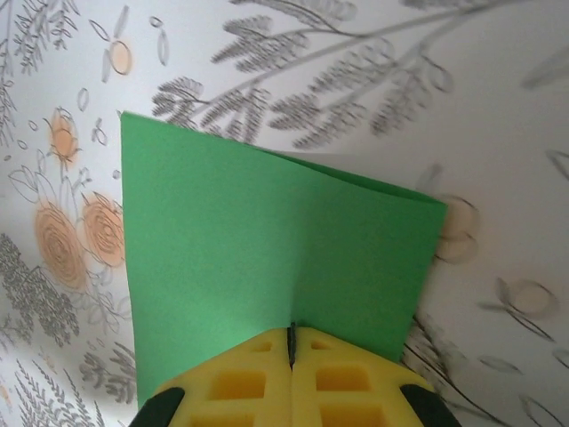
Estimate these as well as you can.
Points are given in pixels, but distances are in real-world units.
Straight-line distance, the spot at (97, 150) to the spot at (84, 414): 16.3 centimeters.
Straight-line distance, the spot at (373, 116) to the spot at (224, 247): 5.5 centimeters.
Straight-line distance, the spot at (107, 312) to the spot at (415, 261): 13.4 centimeters.
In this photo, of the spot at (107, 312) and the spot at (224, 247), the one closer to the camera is the spot at (224, 247).
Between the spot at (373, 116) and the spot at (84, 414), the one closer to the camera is the spot at (373, 116).
